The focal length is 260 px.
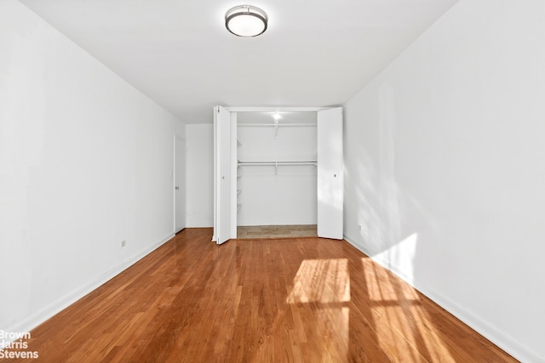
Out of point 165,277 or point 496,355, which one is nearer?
point 496,355

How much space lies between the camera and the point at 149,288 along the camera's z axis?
8.68 feet

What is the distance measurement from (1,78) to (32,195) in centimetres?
84

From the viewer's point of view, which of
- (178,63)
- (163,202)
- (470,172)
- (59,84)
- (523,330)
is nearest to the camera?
(523,330)

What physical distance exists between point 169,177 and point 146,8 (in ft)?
11.1

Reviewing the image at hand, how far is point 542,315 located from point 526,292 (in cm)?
13

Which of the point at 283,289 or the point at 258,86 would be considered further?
the point at 258,86

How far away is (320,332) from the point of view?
1.85m

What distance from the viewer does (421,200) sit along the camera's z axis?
2465 mm

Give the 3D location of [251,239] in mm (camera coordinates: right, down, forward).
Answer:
(-387, 1073, 4805)

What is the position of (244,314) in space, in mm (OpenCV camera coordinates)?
(-225, 1088, 2111)

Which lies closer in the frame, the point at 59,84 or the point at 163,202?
the point at 59,84

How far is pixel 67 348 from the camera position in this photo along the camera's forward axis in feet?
5.54

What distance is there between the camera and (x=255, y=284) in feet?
8.98

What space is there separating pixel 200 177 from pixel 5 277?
14.3 ft

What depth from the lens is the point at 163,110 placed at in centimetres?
470

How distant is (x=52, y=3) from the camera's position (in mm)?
1925

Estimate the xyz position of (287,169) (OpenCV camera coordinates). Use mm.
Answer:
(356, -285, 6203)

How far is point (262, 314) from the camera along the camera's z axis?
6.91 feet

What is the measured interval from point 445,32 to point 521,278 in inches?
74.9

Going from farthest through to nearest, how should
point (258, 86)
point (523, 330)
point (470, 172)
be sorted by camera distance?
point (258, 86), point (470, 172), point (523, 330)

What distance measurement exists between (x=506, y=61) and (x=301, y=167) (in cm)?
466

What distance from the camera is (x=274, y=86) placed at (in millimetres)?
3684
